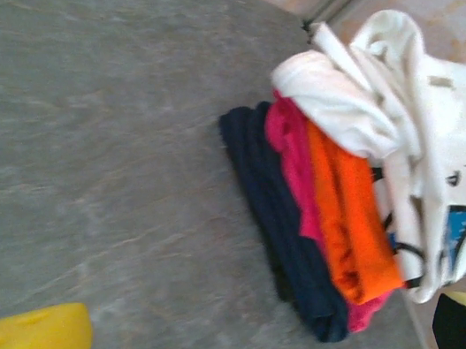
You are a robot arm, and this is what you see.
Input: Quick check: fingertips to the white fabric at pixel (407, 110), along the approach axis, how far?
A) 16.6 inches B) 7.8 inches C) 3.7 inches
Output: B
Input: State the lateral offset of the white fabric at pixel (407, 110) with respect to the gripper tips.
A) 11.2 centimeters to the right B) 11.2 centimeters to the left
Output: A
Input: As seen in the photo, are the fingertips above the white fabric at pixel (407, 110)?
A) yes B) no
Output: B
